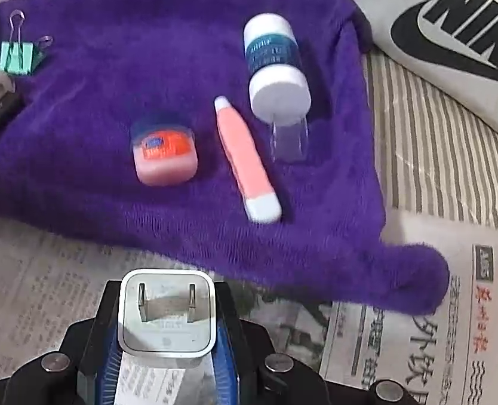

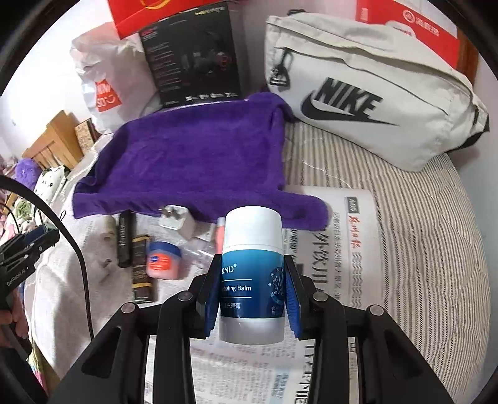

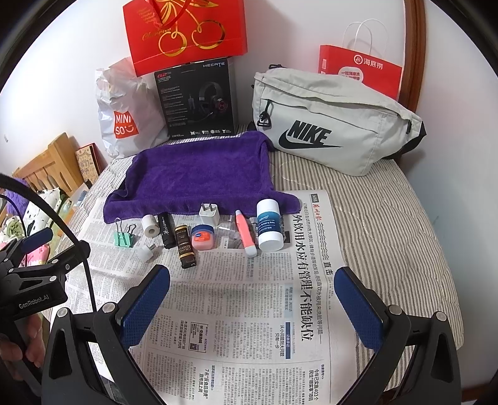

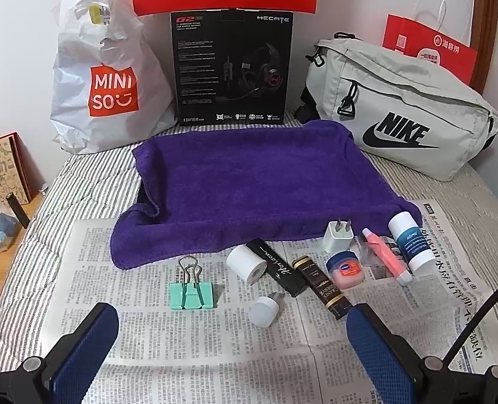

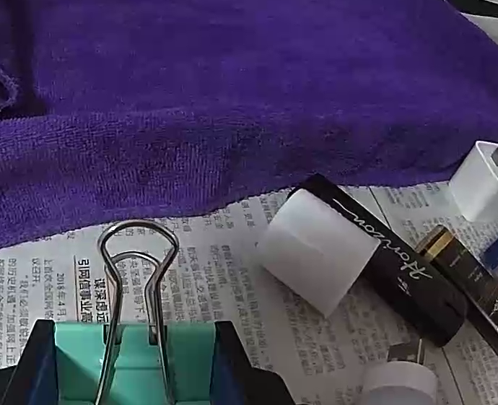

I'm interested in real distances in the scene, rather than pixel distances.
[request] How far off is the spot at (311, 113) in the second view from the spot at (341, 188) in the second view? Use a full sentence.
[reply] The real-world distance between the spot at (341, 188) in the second view and the spot at (311, 113) in the second view is approximately 13.5 cm.
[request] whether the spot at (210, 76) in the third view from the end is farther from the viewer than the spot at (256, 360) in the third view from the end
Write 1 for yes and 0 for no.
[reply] 1
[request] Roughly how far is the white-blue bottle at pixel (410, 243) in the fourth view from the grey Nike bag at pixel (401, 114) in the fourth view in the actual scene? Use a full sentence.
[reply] The distance of the white-blue bottle at pixel (410, 243) in the fourth view from the grey Nike bag at pixel (401, 114) in the fourth view is about 24.8 cm.
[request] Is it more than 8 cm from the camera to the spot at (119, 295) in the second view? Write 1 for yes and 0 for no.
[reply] 1
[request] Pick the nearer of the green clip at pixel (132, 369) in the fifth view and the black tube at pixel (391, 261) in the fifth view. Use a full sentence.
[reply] Of the black tube at pixel (391, 261) in the fifth view and the green clip at pixel (132, 369) in the fifth view, the one nearer the lens is the green clip.
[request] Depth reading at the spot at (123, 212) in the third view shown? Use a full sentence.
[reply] Along the camera's viewing axis, the spot at (123, 212) in the third view shown is 33.6 cm out.
